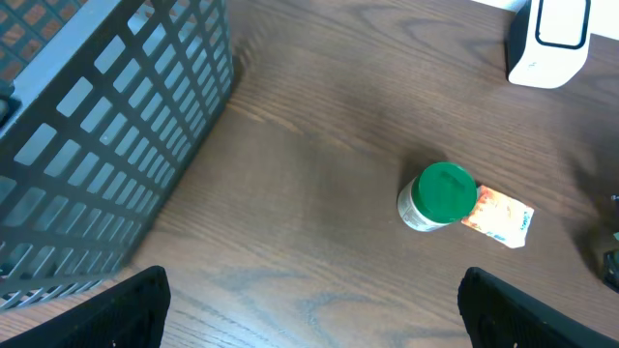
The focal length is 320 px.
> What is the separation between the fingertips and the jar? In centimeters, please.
28.0 cm.
